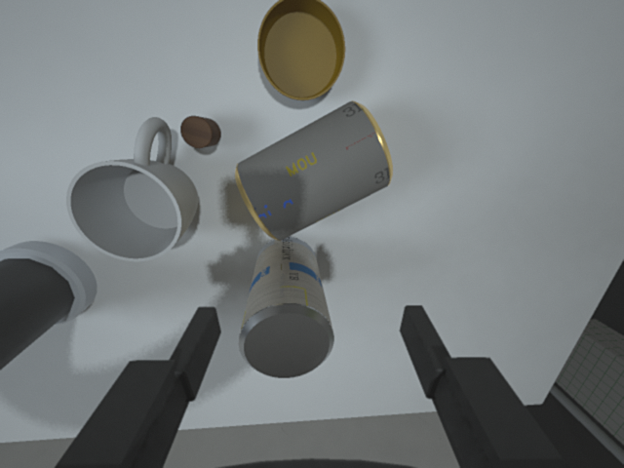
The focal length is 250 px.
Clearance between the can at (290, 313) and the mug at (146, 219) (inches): 3
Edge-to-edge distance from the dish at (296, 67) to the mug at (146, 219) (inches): 3
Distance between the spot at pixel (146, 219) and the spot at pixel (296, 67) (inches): 8
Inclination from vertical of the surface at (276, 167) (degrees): 52
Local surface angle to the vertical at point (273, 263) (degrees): 0
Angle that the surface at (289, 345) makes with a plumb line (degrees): 90
